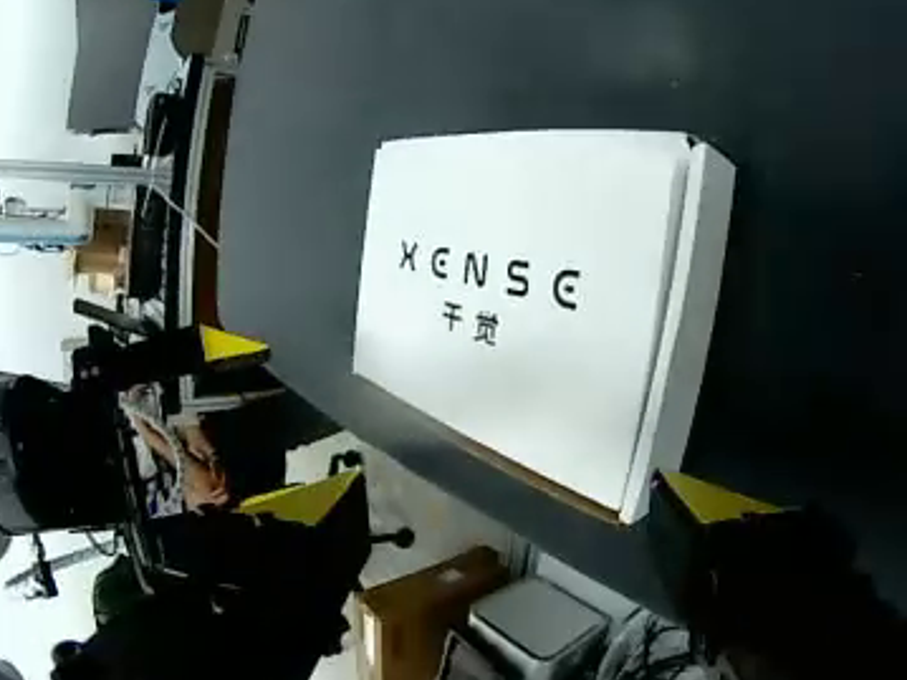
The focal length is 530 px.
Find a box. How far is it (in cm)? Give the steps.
Pixel: (534, 302)
Opposite edges: (508, 464), (559, 130)
Size in pixels = √((559 - 508)² + (464 - 130)²) = 338 px
Actual size ≈ 13.5 cm
Depth = focal length × actual size / size in pixels = 530 × 13.5 / 338 = 21.2 cm
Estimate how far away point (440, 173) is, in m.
0.24
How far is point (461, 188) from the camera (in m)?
0.23
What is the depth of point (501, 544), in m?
1.32
